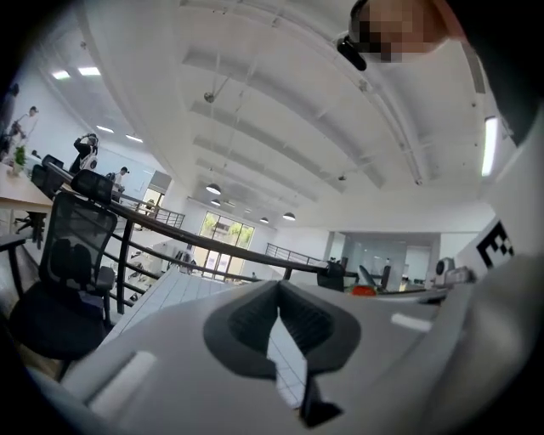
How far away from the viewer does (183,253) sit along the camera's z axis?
17.375ft

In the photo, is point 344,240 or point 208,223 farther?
point 208,223

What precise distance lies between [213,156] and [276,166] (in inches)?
96.89

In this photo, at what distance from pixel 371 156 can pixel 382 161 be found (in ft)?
1.047

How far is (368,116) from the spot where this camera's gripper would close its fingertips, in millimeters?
2955

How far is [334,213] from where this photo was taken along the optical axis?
15.902 feet

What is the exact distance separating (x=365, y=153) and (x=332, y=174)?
4.631ft

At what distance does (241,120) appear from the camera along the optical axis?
2.760 metres

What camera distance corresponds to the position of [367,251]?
4.261 metres

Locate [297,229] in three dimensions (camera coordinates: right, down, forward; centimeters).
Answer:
(110.0, 61.6, 615.0)

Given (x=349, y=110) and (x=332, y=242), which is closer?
(x=349, y=110)

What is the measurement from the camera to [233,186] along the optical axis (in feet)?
20.317

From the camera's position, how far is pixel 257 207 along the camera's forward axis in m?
6.879

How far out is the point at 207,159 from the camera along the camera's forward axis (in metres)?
4.635

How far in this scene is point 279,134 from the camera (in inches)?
117.42

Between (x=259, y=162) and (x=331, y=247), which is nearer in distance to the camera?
(x=259, y=162)

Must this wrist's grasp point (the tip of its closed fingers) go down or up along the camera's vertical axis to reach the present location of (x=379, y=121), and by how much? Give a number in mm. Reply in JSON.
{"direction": "up", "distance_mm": 1804}

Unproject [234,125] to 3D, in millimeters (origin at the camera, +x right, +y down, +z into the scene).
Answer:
(-1045, -2394, 2836)

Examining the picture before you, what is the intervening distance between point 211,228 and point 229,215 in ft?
3.664

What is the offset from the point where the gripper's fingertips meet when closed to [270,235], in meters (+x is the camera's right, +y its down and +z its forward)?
(-0.214, 0.987, 6.979)

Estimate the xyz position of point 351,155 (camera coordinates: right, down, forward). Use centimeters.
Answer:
(181.9, -147.2, 259.4)

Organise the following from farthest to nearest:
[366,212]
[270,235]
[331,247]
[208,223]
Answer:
[270,235] → [208,223] → [331,247] → [366,212]

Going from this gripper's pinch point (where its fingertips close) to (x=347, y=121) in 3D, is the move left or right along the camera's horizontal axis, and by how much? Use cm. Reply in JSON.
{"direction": "right", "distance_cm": 140.1}

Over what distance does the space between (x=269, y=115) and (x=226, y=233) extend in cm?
548.3

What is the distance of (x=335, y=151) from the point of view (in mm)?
2902

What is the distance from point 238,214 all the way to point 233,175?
2.132 metres

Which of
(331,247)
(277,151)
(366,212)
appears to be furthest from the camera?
(331,247)
